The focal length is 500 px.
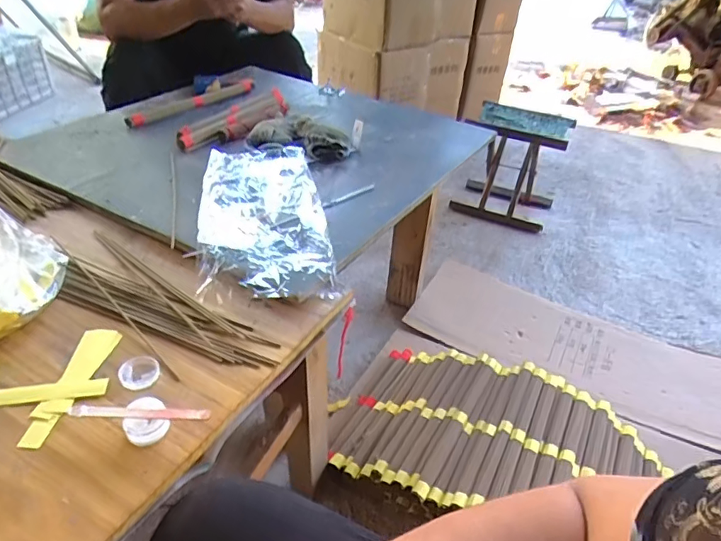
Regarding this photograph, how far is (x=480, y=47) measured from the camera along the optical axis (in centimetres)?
230.6

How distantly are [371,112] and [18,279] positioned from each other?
0.738 meters

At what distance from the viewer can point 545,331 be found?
1.204 m

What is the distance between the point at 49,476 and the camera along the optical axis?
1.380 ft

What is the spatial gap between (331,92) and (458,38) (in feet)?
3.867

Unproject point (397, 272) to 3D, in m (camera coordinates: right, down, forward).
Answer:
(0.089, 0.006, 1.202)

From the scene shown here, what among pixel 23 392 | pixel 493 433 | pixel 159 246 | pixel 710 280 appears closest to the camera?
pixel 23 392

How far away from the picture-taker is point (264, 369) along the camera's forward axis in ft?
1.730

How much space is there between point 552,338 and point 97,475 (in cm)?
101.8

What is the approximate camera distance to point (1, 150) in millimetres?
871

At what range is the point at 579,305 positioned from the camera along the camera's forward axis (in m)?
1.302

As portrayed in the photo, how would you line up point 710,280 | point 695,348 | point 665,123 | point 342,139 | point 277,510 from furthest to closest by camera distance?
point 665,123, point 710,280, point 695,348, point 342,139, point 277,510

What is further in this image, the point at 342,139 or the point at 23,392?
the point at 342,139

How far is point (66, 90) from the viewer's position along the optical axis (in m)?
2.445

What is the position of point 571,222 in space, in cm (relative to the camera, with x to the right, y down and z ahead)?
(67.9, -15.4, 162.7)

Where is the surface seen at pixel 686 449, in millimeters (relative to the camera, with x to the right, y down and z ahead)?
(623, 342, 964)

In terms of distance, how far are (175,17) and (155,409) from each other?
3.837 ft

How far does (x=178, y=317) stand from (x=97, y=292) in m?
0.114

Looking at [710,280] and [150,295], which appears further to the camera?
[710,280]

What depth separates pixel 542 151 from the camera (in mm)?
1886

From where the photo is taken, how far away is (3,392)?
0.478 m

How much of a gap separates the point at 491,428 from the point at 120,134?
2.827 ft

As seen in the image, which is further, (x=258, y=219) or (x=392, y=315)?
(x=392, y=315)
